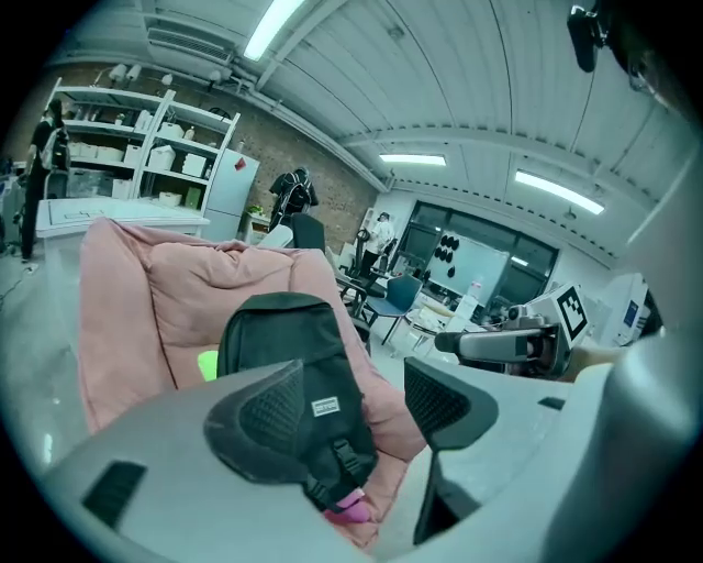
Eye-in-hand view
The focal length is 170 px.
how far apart point [347, 300] and point [353, 159]
[meters] Tell me briefly.
approx 3.41 metres

closest to cam between point [240, 196] and point [444, 198]? Tell me briefly.
Point [240, 196], I think.

Camera-wise, point [278, 139] or point [353, 159], which is closer? Tell me briefly.
point [278, 139]

Camera distance of point [222, 150] (meters)? Tell me briefly.
About 1.52 metres.

Can you tell me whether point [324, 175] or point [347, 300] is closer to the camera? Answer in a sentence.
Point [347, 300] is closest.

Distance, point [278, 139] to point [324, 175] (meters)? Tell me briefly.
Close to 1.30 metres.

